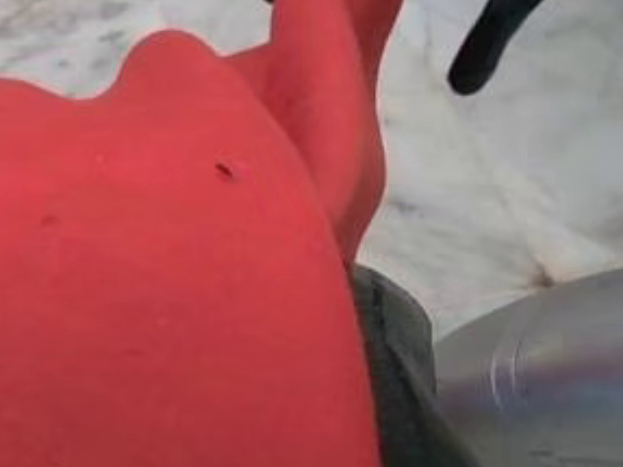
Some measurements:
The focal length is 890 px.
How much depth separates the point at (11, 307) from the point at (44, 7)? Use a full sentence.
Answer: Along the optical axis, the point at (44, 7) is offset behind the point at (11, 307) by 1204 millimetres.
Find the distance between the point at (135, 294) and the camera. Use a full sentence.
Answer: The camera is separated from the point at (135, 294) by 66 millimetres.
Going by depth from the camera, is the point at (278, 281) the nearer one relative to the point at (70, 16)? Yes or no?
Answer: Yes.
